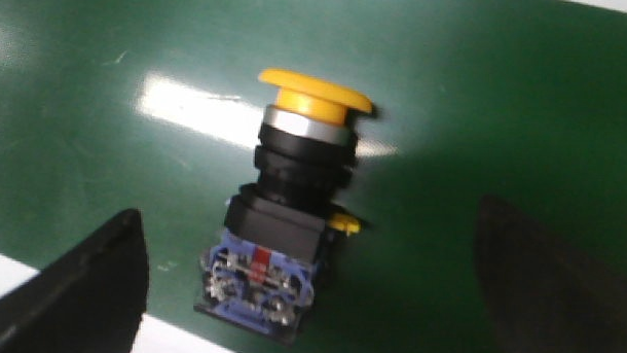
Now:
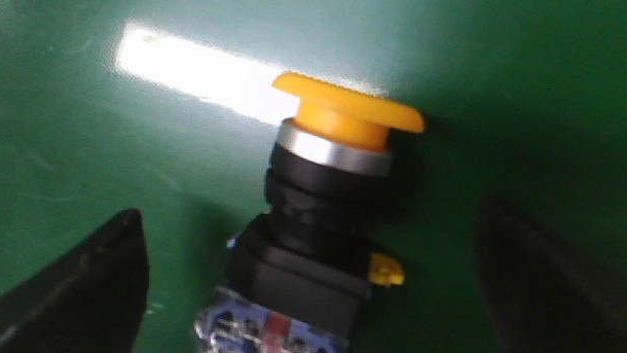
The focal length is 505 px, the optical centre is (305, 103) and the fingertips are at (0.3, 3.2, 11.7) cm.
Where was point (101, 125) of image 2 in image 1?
[130, 121]
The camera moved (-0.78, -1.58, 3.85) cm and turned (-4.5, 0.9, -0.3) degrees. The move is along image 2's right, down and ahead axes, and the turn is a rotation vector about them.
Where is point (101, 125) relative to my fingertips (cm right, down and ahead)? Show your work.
In image 1: (130, 121)
Lens distortion: small
Corrected for the turn = (130, 121) rotated by (4.5, -0.9, 0.3) degrees = (121, 80)
Parallax in y = 80 − 125 = -45 px
Pixels from centre = 80 − 103 = -23 px
Depth = (focal length × move down − pixels from centre × move ahead) ÷ parallax = (505 × (-1.58) − (-23) × 3.85) ÷ (-45) = (-797.9 − (-88.55)) ÷ (-45) = -709.35 ÷ (-45) = 15.8 cm
Right of the camera = (x − centre x) × depth ÷ focal length = (101 − 305) × 15.8 ÷ 505 = -6.4 cm
Down from the camera = (y − centre y) × depth ÷ focal length = (125 − 103) × 15.8 ÷ 505 = 0.7 cm
From the fingertips = (right, down, depth) − fingertips = (-6.4, 0.7, 15.8) − (0.3, 3.2, 11.7) = (-6.7, -2.5, 4.1) cm
Between the fingers? no
